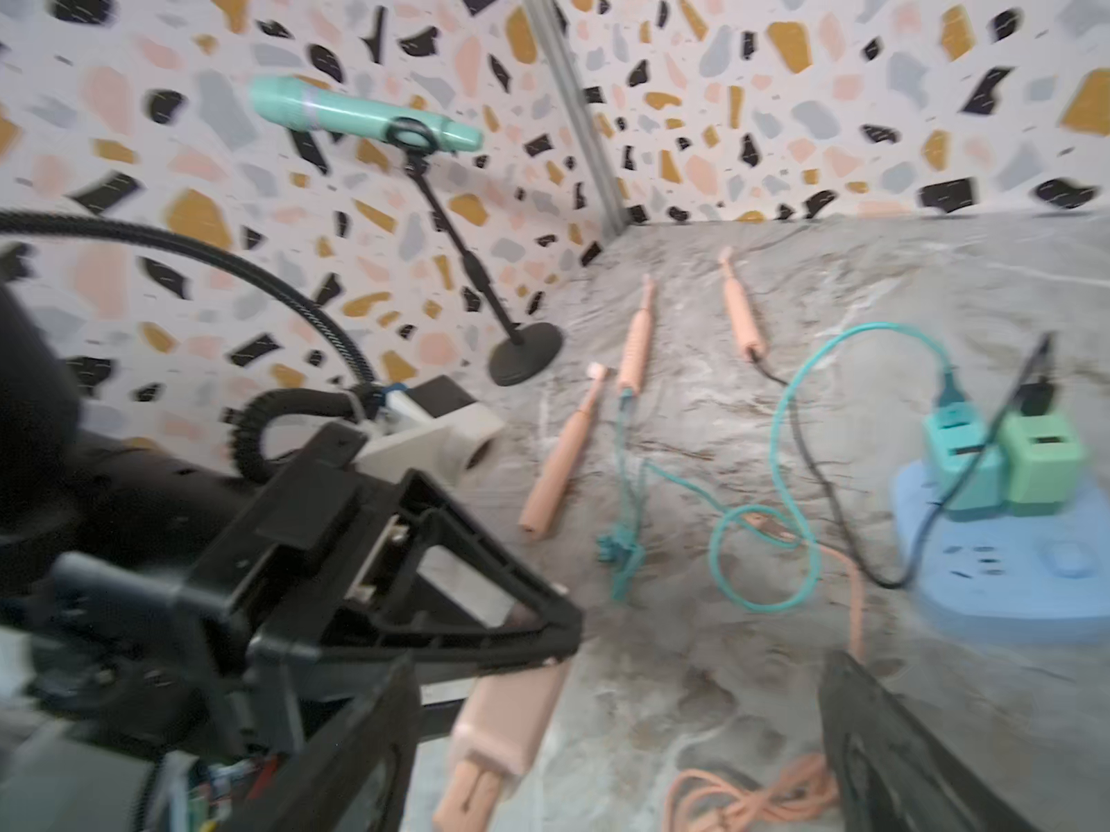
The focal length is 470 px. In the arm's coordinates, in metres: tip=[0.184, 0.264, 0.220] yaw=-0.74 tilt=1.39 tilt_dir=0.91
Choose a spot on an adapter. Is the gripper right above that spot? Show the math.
Adapter: at (506, 714)
Where the gripper would land: below the image
Offset right in the image ≈ -0.052 m
Offset up in the image ≈ 0.014 m
Image right, in the arm's axes = (cos(yaw), sin(yaw)) = (cos(-0.74), sin(-0.74)) = (0.738, -0.674)
Image up, in the arm's axes = (-sin(yaw), cos(yaw)) = (0.674, 0.738)
Move = offset right × image right + offset up × image up = -0.052 × (0.738, -0.674) + 0.014 × (0.674, 0.738) = (-0.029, 0.045) m
New position = tip + move = (0.184, 0.264) + (-0.029, 0.045) = (0.155, 0.309) m
Distance to move = √((-0.029)² + 0.045²) = 0.054 m
Lined up (within 0.02 m)? 0.054 ≥ 0.02, so no
